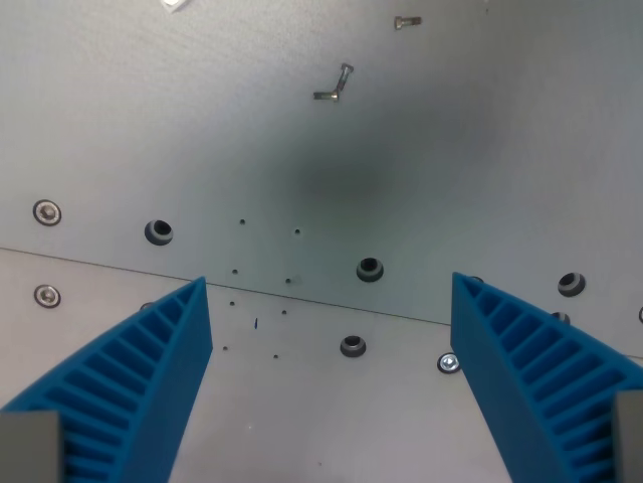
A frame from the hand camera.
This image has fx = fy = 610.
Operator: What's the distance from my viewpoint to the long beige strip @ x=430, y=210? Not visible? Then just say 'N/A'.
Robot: N/A
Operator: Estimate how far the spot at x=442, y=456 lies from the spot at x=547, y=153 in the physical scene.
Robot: ~23.6 centimetres
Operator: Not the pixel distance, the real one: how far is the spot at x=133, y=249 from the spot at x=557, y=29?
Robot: ~28.7 centimetres
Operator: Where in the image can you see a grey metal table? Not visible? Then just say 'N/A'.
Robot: x=301, y=151
